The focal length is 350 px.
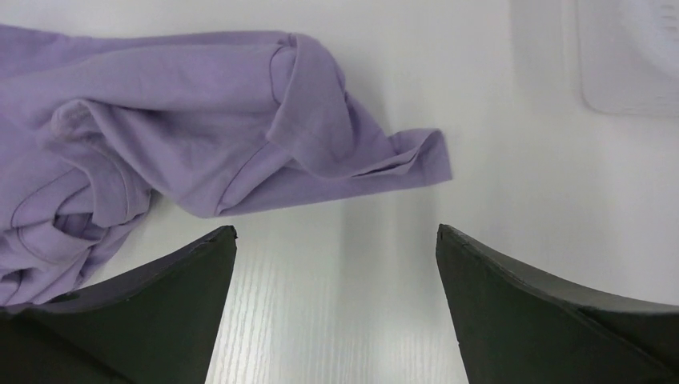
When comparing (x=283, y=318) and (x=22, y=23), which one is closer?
(x=283, y=318)

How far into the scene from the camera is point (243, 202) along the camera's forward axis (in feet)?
0.869

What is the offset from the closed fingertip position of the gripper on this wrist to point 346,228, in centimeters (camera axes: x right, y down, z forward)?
(0.7, 0.8, 10.3)

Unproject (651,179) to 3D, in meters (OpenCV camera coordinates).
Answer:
(0.221, -0.010, 0.241)

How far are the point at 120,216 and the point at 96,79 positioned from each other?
9.3cm

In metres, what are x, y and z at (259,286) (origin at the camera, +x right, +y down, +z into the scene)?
(-0.057, 0.067, 0.249)

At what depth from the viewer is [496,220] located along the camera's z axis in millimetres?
244

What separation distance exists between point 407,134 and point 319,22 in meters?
0.127

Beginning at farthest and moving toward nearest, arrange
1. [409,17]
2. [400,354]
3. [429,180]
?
[409,17] > [429,180] > [400,354]

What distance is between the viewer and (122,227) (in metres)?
0.262

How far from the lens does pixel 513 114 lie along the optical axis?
0.261m

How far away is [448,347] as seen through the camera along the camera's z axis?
22.8 centimetres

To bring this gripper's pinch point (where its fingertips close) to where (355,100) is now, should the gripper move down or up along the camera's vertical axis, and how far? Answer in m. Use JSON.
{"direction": "up", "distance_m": 0.085}

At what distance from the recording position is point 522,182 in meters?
0.248

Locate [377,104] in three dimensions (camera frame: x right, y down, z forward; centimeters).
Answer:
(3.1, -7.0, 27.3)

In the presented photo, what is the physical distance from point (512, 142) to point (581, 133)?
0.051 metres

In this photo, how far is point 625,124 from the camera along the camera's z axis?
0.252 meters

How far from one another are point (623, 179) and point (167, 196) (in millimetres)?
325

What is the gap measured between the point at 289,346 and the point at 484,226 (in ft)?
0.524

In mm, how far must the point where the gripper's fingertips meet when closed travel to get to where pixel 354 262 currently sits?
103

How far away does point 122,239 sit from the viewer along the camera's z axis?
0.266 metres

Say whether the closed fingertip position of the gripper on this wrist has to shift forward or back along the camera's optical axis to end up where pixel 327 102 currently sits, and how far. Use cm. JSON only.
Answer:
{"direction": "forward", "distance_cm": 6.6}

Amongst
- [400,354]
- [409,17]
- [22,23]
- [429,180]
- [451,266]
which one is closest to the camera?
[451,266]

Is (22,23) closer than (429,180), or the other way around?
(429,180)

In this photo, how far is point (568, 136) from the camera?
253 mm

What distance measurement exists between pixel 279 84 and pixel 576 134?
217mm
